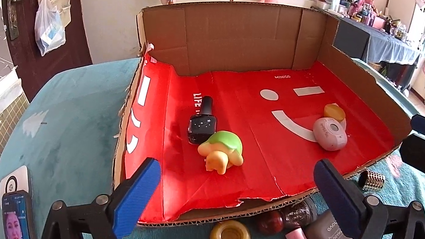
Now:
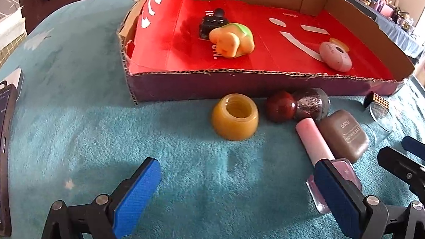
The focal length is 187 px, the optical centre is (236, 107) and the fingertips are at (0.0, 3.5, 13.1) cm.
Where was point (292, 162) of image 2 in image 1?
out of view
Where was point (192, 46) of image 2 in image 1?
[184, 155]
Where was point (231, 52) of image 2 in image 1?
[221, 171]
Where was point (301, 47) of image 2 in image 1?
[293, 130]
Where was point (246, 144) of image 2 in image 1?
out of view
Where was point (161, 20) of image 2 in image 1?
[149, 131]
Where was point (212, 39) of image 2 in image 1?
[202, 154]
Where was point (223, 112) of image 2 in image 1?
out of view
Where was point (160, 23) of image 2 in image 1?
[148, 137]
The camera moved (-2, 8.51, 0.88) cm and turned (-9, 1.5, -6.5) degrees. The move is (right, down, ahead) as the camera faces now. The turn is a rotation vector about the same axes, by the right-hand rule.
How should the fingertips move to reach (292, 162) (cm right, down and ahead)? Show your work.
Same point in image 1: out of view, so can't triangulate
Estimated depth ≈ 13.2 cm
Right of the camera ≈ 4.3 cm
Down from the camera ≈ 4.2 cm
From the fingertips = (right, down, depth) - fingertips = (4.3, 4.2, 13.2) - (0.0, 3.5, 13.1) = (4.3, 0.7, 0.1) cm
Would the fingertips close on that exact spot? maybe
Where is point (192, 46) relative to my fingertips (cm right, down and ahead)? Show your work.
Same point in image 1: (184, 155)
Lens distortion: too large to triangulate
Estimated depth ≈ 19.9 cm
Right of the camera ≈ -4.9 cm
Down from the camera ≈ -6.9 cm
From the fingertips = (right, down, depth) - fingertips = (-4.9, -6.9, 19.9) - (0.0, 3.5, 13.1) = (-4.9, -10.4, 6.8) cm
Would the fingertips close on that exact spot? no
